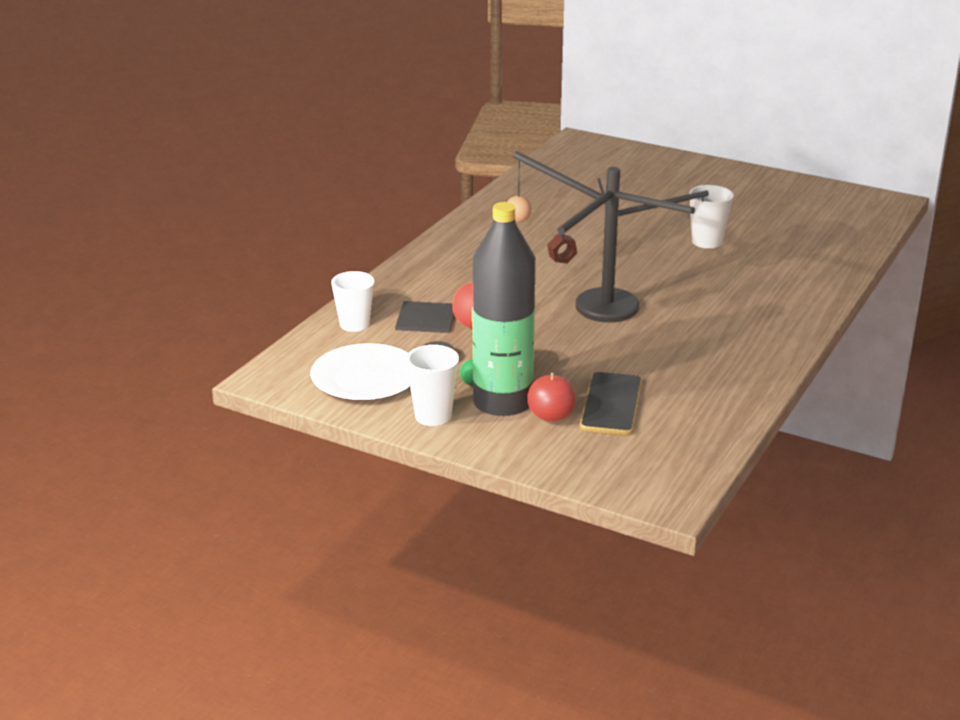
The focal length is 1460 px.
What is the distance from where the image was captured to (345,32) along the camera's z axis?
559.1cm

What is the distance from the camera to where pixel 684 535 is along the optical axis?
6.152ft

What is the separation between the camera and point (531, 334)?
81.79 inches

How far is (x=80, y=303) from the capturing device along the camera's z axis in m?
3.695

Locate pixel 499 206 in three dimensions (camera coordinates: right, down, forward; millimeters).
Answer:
(27, -210, 2000)

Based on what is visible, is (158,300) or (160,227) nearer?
(158,300)

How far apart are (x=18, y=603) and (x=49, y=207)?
179.6 cm

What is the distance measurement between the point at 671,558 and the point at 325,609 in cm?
66.5

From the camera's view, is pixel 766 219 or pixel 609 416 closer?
pixel 609 416

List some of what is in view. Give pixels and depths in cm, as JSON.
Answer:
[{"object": "cup", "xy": [432, 383], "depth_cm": 205.1}]

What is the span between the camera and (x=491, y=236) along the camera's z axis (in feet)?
6.583

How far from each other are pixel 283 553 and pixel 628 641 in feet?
2.260

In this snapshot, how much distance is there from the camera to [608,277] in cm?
236.3

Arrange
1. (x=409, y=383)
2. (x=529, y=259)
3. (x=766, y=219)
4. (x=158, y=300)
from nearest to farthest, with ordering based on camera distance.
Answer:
1. (x=529, y=259)
2. (x=409, y=383)
3. (x=766, y=219)
4. (x=158, y=300)

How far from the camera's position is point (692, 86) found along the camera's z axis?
2.920 metres

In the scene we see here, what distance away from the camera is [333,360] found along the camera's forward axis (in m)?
2.234

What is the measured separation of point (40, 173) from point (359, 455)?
6.091ft

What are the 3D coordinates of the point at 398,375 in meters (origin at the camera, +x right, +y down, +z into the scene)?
(-0.123, 0.023, 2.206)
